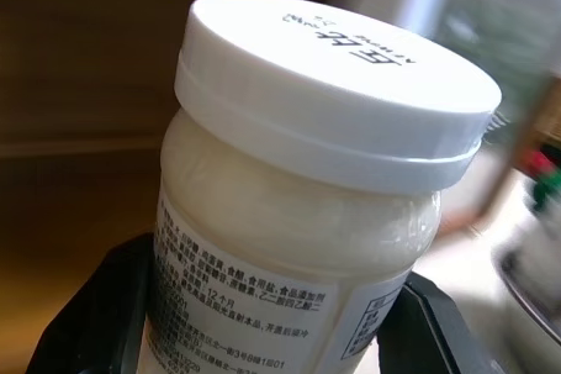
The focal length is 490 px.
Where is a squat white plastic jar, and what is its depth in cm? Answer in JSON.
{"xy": [321, 133], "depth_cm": 6.2}
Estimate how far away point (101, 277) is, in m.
0.09
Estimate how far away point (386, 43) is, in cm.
8.4
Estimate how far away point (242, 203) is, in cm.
7.2
